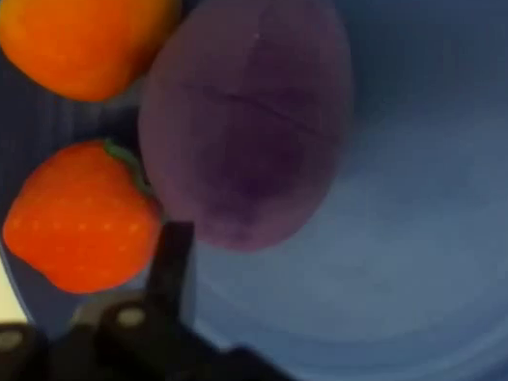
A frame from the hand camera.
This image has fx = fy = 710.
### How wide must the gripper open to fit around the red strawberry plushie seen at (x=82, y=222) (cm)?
About 5.0 centimetres.

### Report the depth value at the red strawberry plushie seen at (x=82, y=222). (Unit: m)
About 0.233 metres.

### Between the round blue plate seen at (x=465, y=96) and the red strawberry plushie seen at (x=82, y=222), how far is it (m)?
About 0.142 metres.

